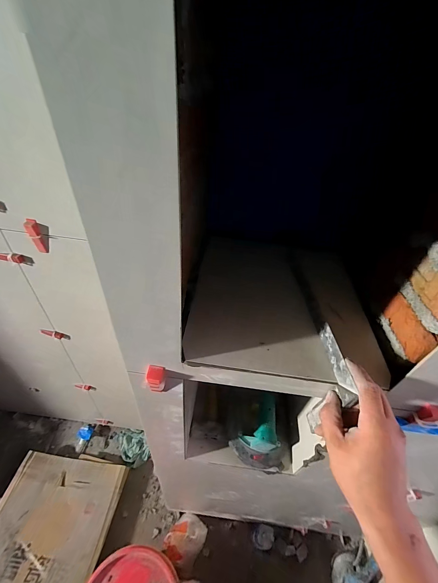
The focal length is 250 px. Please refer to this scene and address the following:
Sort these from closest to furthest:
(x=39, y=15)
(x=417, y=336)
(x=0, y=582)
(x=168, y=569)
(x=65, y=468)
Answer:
(x=39, y=15) → (x=417, y=336) → (x=168, y=569) → (x=0, y=582) → (x=65, y=468)

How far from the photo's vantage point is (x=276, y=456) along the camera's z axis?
60.4 centimetres

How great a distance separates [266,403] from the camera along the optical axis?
24.21 inches

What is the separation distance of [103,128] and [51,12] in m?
0.050

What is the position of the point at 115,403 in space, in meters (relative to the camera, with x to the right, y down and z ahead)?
(-0.562, 0.607, 1.369)

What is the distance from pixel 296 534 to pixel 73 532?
954mm

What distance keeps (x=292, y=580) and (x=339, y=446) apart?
1298 millimetres

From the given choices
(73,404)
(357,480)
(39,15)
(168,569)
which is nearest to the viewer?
(39,15)

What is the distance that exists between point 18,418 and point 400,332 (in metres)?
1.722

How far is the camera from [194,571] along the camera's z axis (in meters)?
1.031

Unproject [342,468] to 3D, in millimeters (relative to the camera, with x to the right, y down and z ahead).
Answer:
(131, 188, 267)

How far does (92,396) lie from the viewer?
4.375 ft

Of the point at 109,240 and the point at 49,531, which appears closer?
the point at 109,240

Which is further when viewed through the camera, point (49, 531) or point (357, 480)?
point (49, 531)

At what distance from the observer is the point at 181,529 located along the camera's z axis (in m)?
1.067

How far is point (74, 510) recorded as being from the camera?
41.76 inches

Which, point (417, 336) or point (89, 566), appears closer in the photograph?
point (417, 336)

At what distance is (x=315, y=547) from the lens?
1102mm

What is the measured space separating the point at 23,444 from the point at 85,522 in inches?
23.64

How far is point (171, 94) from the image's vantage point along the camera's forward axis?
0.465 ft

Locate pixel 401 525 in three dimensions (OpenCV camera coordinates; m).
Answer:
(0.174, 0.223, 0.240)

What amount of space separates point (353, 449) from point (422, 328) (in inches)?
6.47

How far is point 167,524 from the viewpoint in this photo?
3.691 feet
